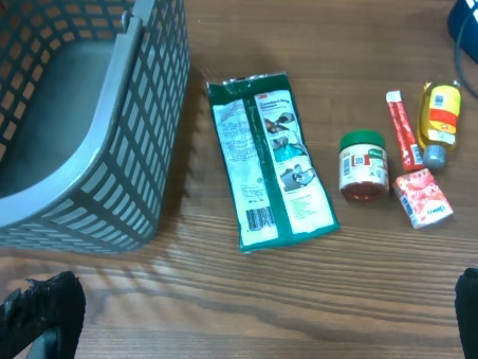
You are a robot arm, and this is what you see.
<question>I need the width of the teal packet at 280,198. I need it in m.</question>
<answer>0.12 m</answer>
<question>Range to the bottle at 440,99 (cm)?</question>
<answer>54 cm</answer>
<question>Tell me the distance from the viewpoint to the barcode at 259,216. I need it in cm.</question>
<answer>47 cm</answer>
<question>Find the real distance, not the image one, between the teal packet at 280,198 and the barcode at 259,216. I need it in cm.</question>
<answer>4 cm</answer>
